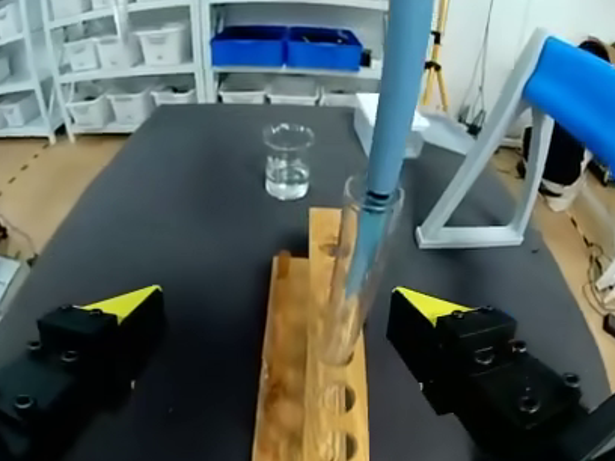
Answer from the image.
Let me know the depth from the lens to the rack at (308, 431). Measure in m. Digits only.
0.150
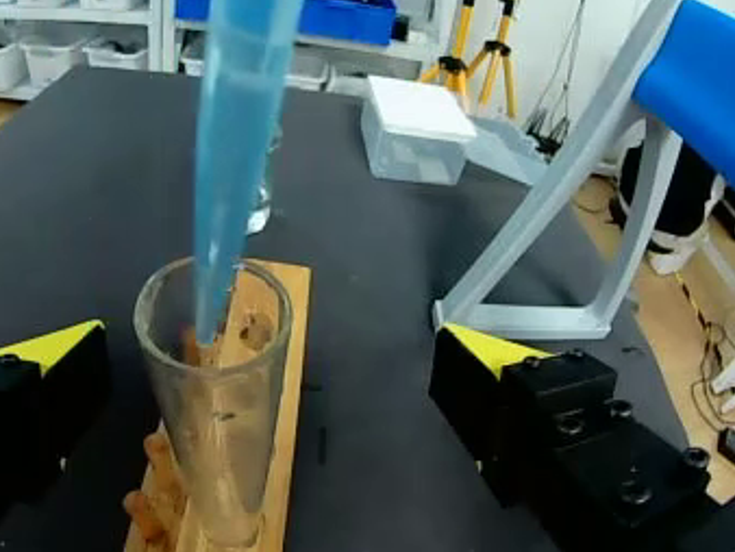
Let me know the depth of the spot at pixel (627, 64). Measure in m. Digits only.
0.205
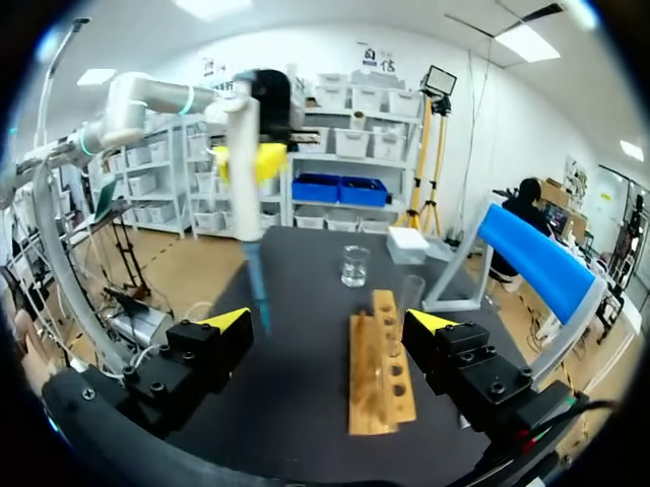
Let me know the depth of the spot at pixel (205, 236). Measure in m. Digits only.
2.296
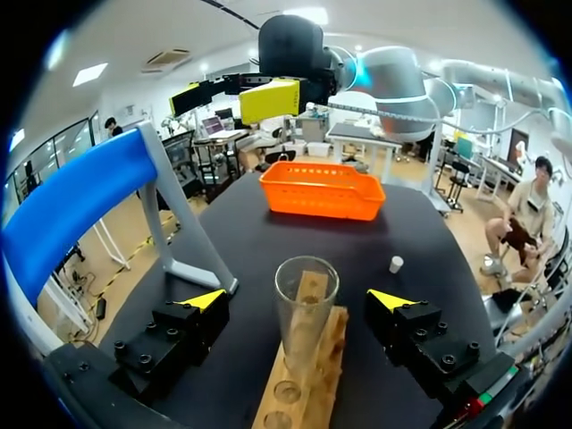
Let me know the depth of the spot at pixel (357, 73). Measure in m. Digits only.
0.230
